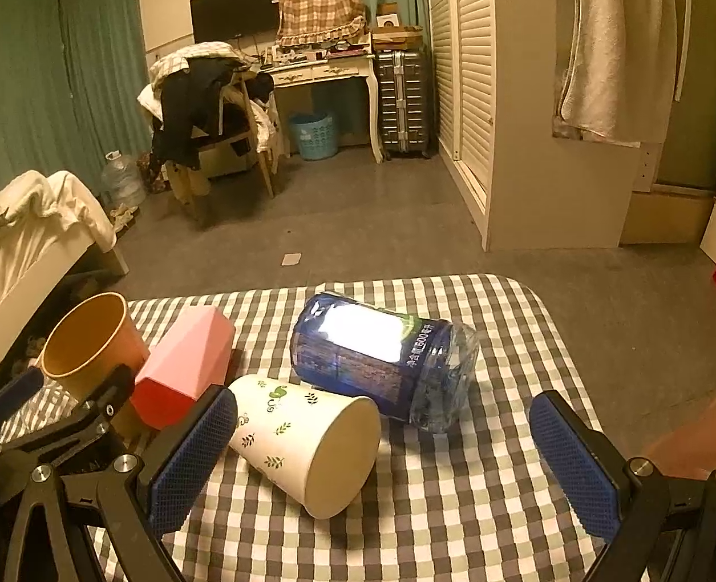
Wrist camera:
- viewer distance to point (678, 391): 25 in.
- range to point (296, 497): 6 in.
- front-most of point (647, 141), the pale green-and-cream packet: Not in view.
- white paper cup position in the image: (303, 441)
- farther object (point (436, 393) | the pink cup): The pink cup.
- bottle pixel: (385, 359)
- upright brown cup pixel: (92, 342)
